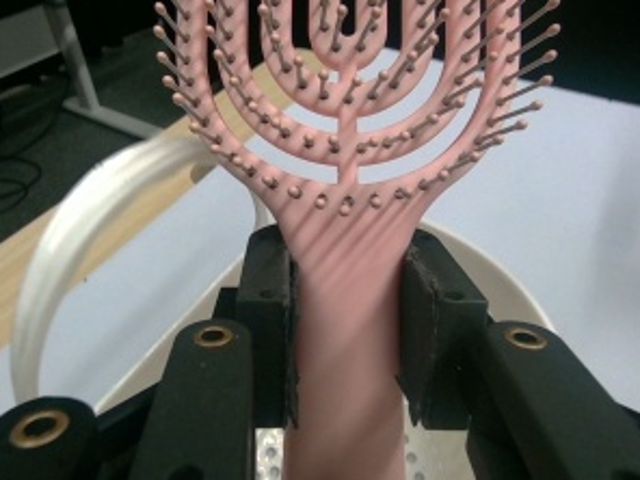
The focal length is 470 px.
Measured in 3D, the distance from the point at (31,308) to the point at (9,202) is one hundred fifty-two centimetres.
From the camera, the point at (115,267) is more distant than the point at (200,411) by twenty-four centimetres.
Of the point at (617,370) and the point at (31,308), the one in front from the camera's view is the point at (31,308).
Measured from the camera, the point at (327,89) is eight centimetres away.
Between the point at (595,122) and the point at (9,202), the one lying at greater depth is the point at (9,202).
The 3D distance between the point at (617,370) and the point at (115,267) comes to thirty centimetres.
